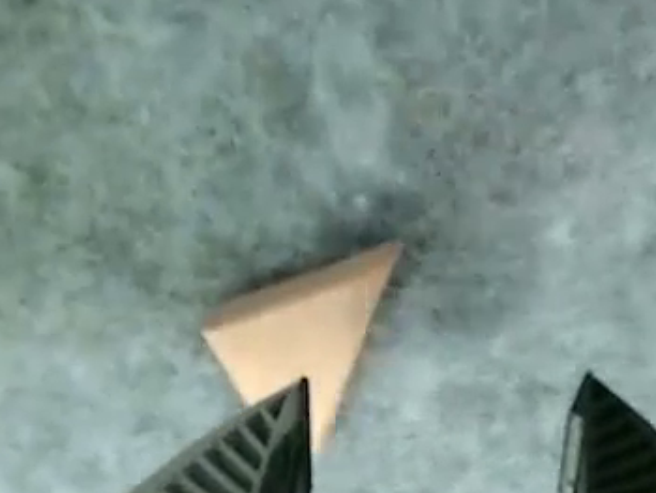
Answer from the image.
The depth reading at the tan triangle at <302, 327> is 14 cm.
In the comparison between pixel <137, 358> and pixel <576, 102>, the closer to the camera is pixel <576, 102>.
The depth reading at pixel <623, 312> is 14 cm.
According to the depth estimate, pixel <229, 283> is 15 cm from the camera.
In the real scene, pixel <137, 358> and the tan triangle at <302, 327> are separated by 4 cm, point to point.
